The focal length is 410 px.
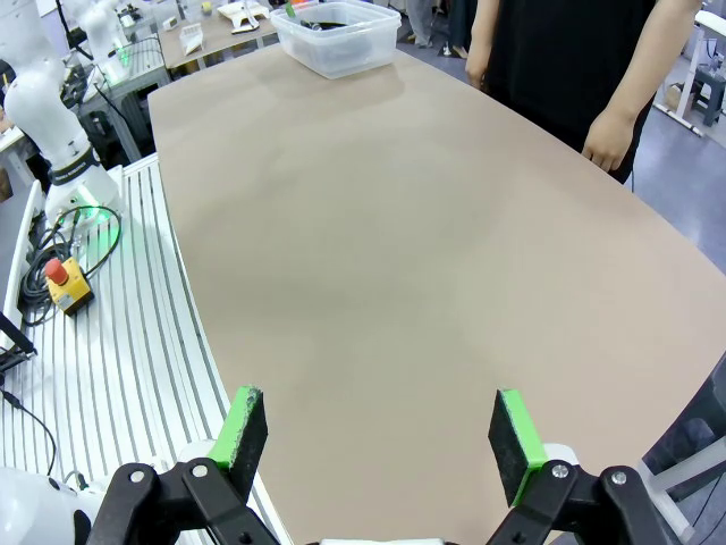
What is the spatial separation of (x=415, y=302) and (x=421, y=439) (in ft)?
0.479

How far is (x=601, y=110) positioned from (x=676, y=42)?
225mm

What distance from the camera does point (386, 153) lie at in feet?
1.952

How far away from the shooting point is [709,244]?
153.3 cm

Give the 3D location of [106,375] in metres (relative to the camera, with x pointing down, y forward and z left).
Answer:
(0.151, 0.561, 0.418)

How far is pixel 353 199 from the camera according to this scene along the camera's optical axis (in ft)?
1.752

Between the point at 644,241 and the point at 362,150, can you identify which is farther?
the point at 362,150

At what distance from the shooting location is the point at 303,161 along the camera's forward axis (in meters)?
0.603

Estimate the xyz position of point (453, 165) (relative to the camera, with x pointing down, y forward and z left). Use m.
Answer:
(-0.167, 0.565, -0.128)

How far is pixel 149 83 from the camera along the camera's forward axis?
1607mm

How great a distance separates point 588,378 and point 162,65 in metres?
2.029

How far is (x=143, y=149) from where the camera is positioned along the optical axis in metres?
2.076

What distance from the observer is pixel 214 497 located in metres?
0.079

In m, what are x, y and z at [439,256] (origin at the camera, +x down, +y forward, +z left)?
(-0.029, 0.459, -0.086)

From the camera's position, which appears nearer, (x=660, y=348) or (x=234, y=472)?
(x=234, y=472)

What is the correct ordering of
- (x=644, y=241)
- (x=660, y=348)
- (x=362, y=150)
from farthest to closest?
(x=362, y=150)
(x=644, y=241)
(x=660, y=348)

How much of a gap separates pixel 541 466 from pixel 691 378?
38.4 centimetres

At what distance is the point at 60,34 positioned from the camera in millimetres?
1525

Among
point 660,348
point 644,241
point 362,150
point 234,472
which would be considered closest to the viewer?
point 234,472

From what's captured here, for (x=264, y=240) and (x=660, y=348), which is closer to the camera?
(x=660, y=348)

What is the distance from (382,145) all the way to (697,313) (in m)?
0.503

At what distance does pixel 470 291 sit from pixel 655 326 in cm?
21.9

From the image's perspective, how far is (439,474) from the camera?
0.311 meters
